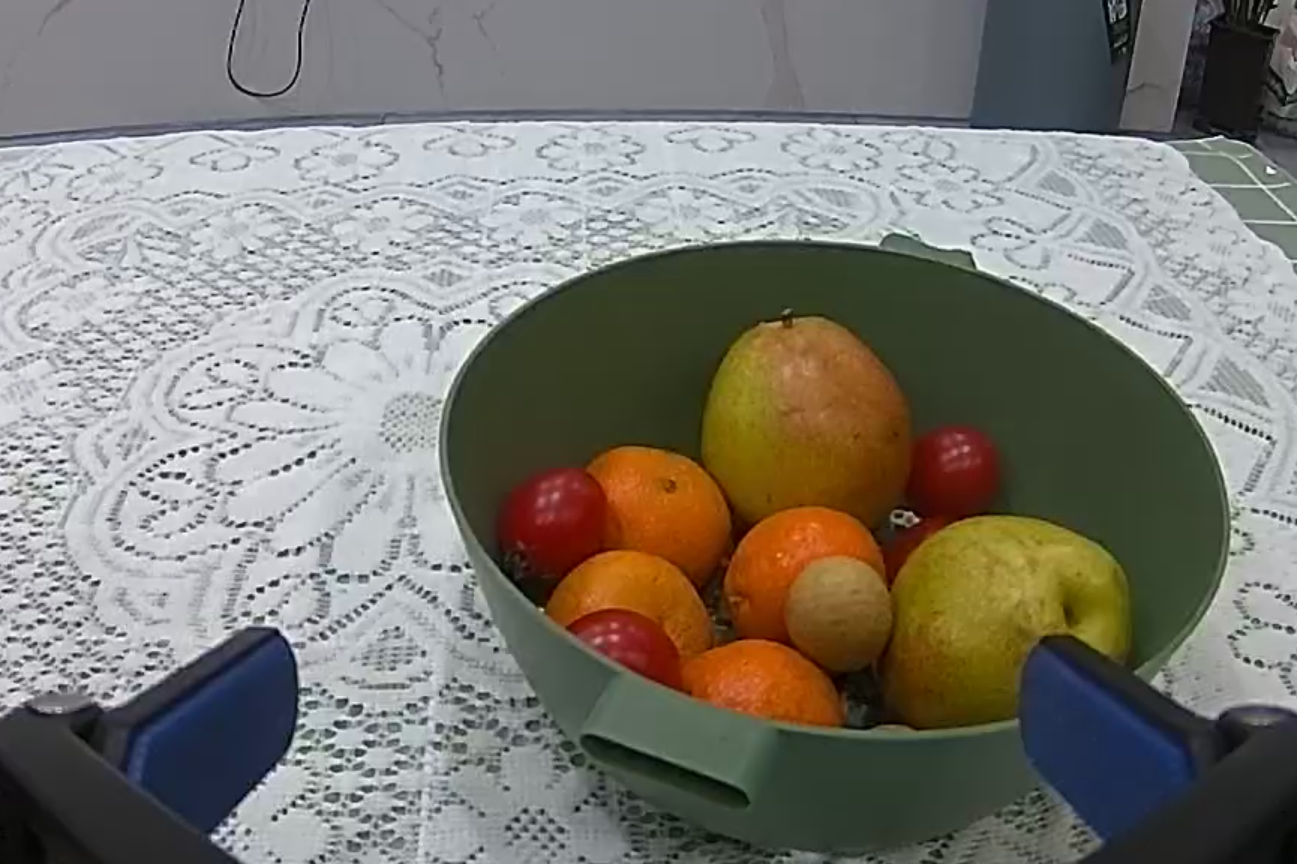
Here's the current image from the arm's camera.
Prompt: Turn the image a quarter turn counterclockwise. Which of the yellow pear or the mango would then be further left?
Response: The mango

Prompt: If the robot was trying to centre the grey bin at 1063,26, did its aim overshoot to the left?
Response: Yes

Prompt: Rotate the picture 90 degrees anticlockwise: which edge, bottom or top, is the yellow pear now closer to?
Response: Top

